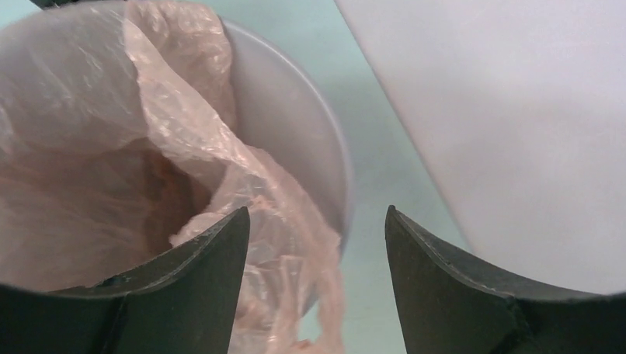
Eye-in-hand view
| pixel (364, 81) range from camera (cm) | 65.5 |
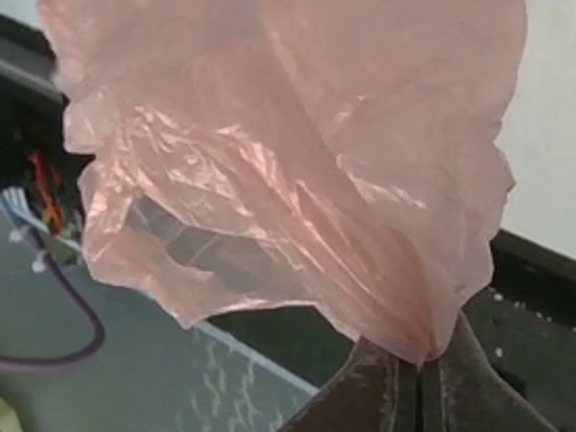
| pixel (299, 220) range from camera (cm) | 11.8 |
